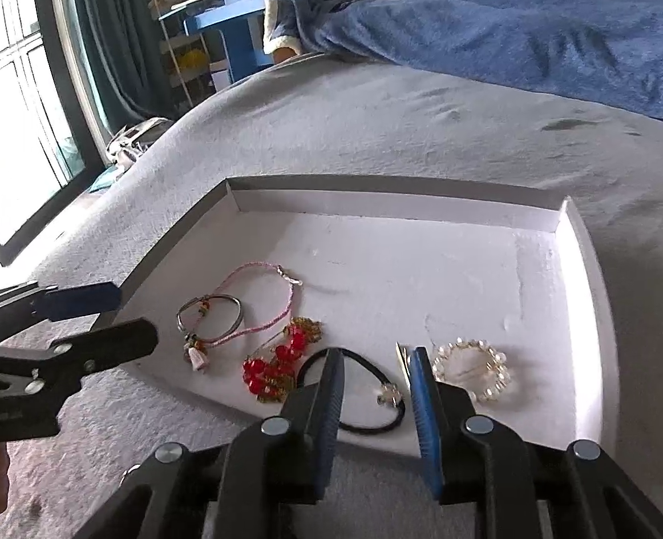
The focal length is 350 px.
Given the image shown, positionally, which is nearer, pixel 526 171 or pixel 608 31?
pixel 526 171

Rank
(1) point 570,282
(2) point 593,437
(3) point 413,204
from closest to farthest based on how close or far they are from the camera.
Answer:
(2) point 593,437 → (1) point 570,282 → (3) point 413,204

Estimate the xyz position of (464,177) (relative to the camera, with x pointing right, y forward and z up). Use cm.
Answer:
(12.8, 31.7, 9.1)

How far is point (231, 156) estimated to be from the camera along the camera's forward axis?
0.440 metres

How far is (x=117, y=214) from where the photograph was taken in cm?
37.4

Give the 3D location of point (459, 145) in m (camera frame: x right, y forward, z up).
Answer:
(0.142, 0.361, 0.142)

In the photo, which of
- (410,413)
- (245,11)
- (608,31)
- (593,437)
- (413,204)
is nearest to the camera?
(593,437)

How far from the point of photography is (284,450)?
0.074 m

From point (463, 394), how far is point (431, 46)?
0.830 meters

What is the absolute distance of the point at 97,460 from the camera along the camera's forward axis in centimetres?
16.0

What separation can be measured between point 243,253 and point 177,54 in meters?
2.039

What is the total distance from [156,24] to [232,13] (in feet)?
2.384

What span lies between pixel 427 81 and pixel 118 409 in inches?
28.03

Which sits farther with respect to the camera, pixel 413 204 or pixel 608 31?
pixel 608 31

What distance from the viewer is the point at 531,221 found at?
22.4 centimetres

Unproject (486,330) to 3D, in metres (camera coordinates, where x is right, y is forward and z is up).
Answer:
(0.086, 0.181, -0.034)

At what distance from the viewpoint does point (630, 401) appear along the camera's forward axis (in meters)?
0.126

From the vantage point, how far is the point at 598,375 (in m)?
0.120

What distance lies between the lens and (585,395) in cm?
12.8

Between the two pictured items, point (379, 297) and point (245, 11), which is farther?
point (245, 11)

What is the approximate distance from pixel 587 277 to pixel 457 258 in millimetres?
90

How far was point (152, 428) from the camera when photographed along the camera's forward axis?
0.174 m

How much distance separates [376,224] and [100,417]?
0.249 meters
